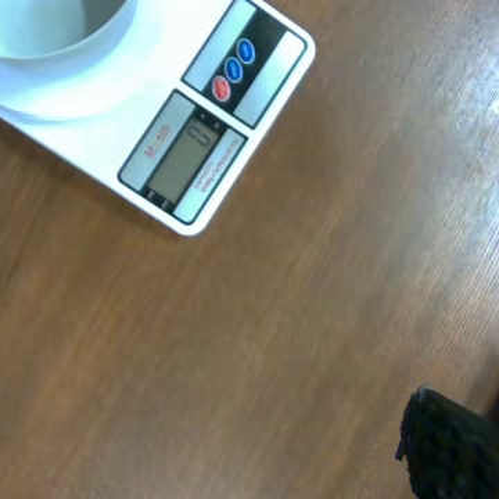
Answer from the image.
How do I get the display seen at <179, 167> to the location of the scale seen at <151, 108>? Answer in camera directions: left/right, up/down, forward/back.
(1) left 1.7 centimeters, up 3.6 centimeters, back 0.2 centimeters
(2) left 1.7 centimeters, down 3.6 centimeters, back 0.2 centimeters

(1) left 1.7 centimeters, up 3.6 centimeters, back 0.2 centimeters

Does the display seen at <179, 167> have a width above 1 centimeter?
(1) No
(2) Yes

(2) Yes

